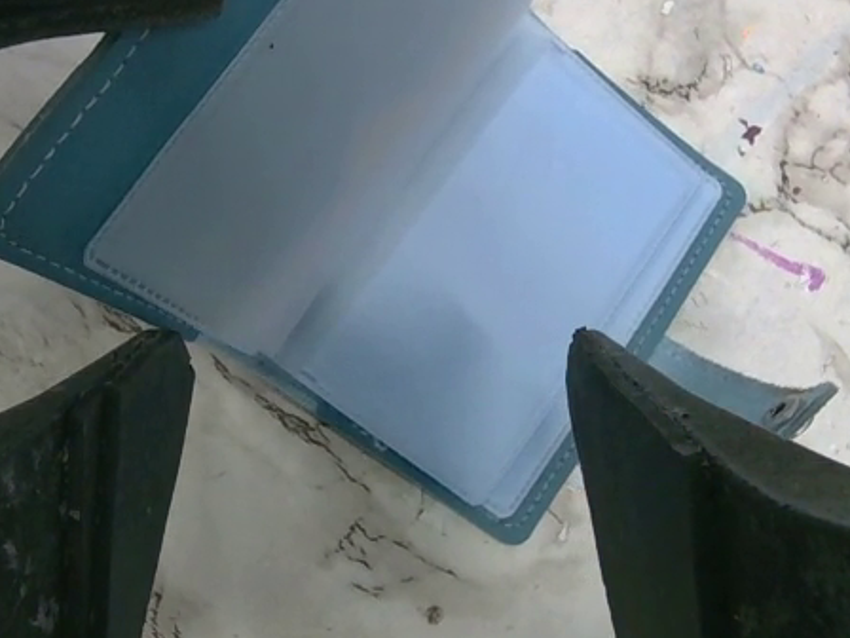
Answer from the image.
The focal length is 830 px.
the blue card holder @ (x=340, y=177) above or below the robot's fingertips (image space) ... above
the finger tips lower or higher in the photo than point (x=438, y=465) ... higher
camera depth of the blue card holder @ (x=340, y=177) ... 0.158 m
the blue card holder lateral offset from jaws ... 0.007 m to the left
